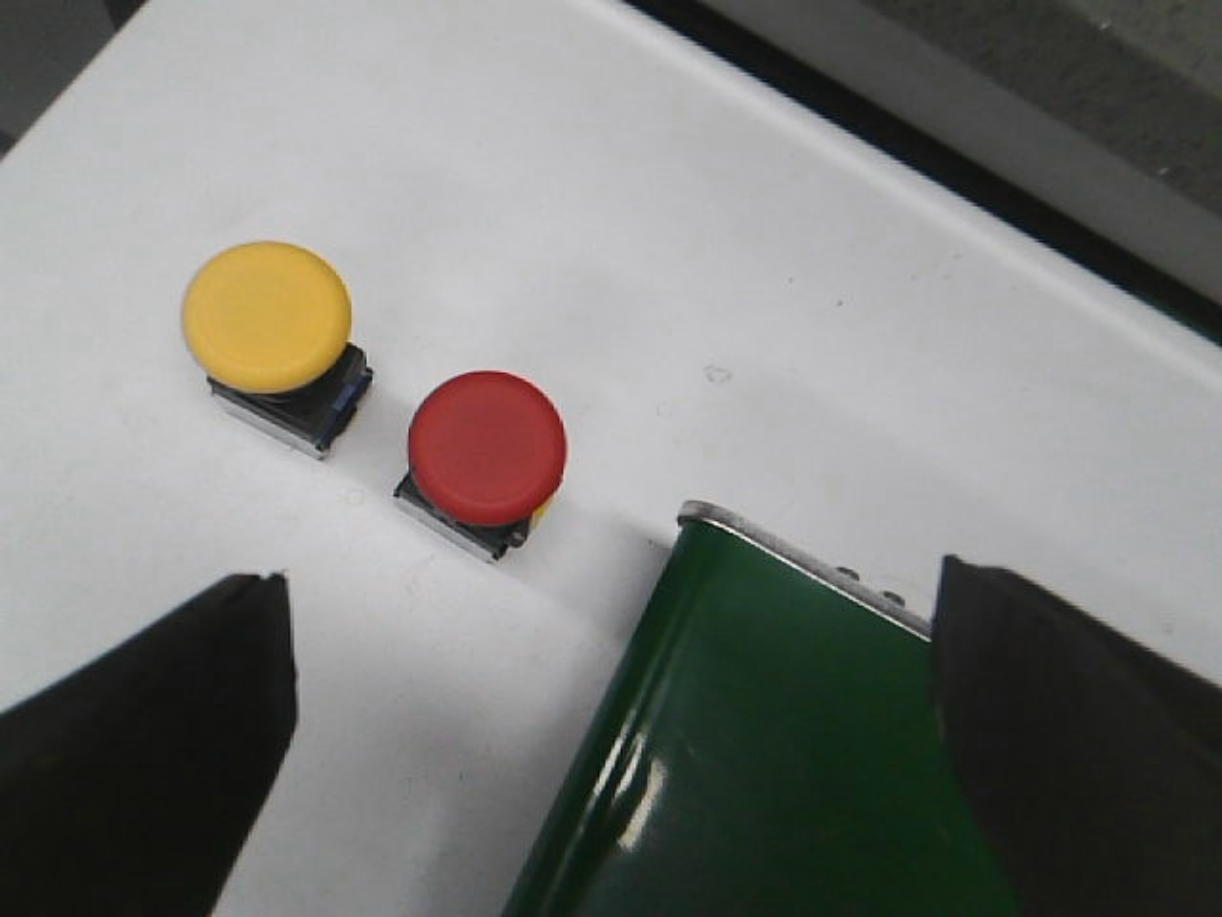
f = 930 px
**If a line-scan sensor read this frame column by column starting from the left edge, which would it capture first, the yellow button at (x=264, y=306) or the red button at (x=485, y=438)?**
the yellow button

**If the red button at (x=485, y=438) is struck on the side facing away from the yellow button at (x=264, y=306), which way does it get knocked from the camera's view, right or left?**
left

